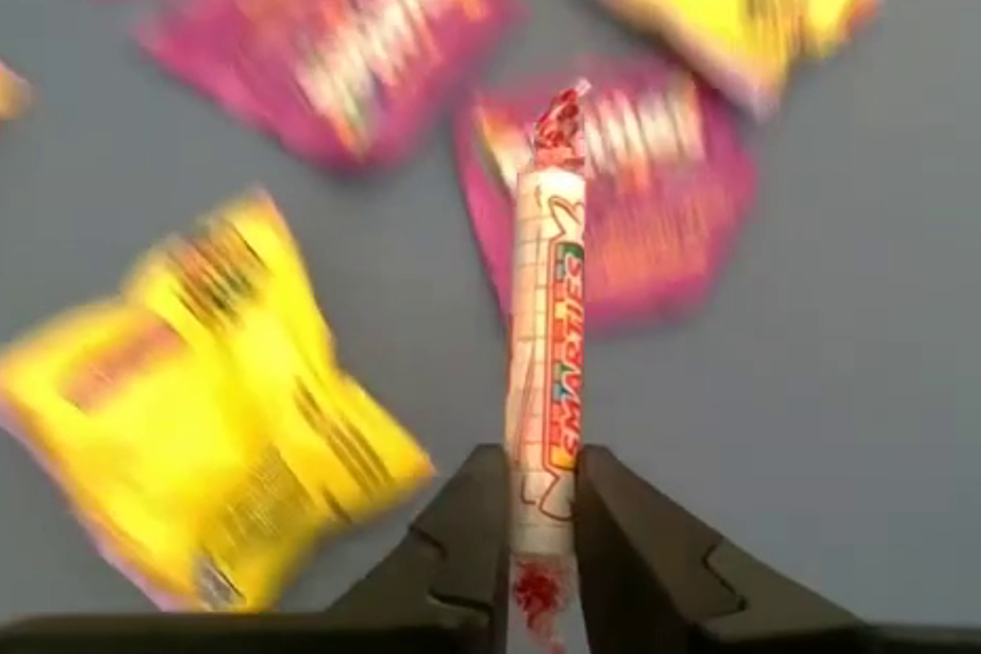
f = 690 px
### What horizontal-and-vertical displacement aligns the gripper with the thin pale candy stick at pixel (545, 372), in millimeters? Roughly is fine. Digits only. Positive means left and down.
(2, -16)

